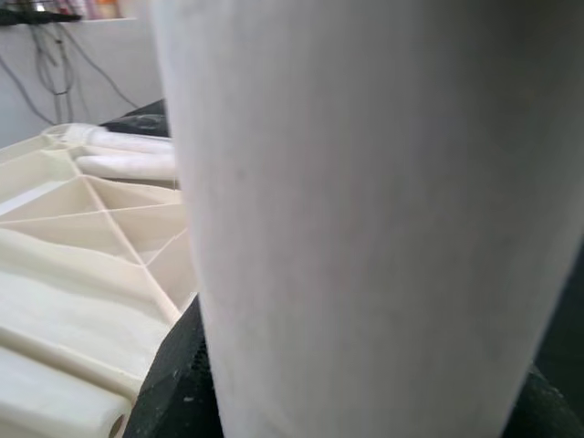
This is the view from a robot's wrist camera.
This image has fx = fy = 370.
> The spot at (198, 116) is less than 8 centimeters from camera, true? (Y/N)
Y
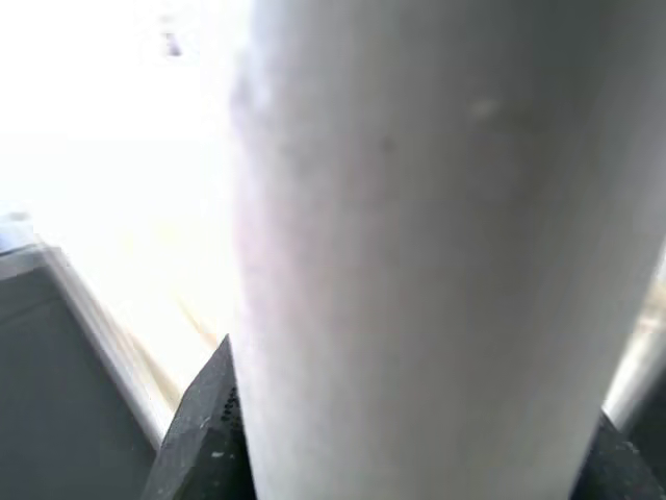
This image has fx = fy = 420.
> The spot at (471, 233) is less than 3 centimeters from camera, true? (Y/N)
N
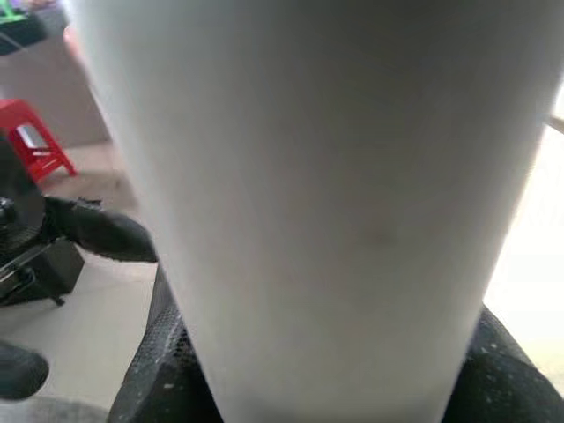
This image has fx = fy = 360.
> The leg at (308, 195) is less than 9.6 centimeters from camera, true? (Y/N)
Y
